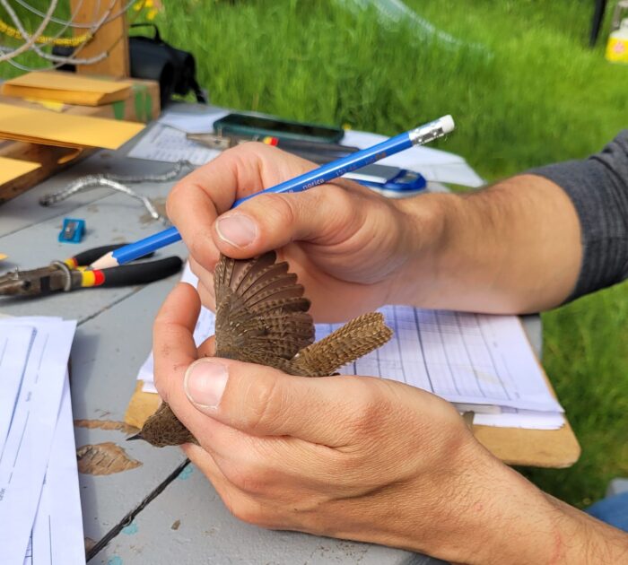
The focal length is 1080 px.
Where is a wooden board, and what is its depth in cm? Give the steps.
Position in the image: (487, 435)
Opposite edges: (128, 406), (577, 449)
Span in pixels = sqrt((577 - 128)^2 + (449 - 406)^2) = 451 px
Real span: about 20.6 cm
Distance from the camera = focal length * real span / span in pixels = 1080 * 20.6 / 451 = 49.3 cm
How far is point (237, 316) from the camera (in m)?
0.453
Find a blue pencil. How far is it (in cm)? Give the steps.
Position in the image: (296, 186)
Opposite edges: (94, 266), (452, 121)
Span in pixels = sqrt((452 - 94)^2 + (266 - 121)^2) = 386 px
Real span: about 19.6 cm
Distance from the camera = focal length * real span / span in pixels = 1080 * 19.6 / 386 = 54.8 cm
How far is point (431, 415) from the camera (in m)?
0.438
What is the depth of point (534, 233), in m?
0.637
